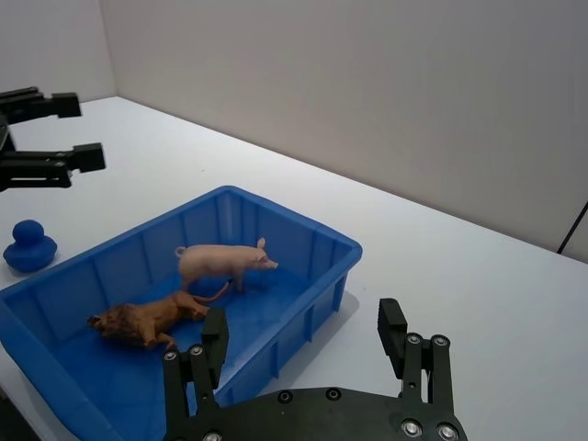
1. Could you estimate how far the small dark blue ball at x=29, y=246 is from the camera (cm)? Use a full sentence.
The range from the camera to the small dark blue ball at x=29, y=246 is 36.7 centimeters.
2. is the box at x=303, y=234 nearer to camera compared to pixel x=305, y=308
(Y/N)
N
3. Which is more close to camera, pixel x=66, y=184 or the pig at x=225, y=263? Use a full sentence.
In the comparison between pixel x=66, y=184 and the pig at x=225, y=263, the closer to the camera is pixel x=66, y=184.
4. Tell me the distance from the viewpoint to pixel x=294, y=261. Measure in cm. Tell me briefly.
The range from the camera to pixel x=294, y=261 is 37.9 centimeters.
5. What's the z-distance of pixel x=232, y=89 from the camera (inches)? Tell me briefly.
The depth of pixel x=232, y=89 is 25.9 inches.
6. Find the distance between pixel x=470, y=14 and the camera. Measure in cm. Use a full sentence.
The estimated depth of pixel x=470, y=14 from the camera is 40.2 centimeters.
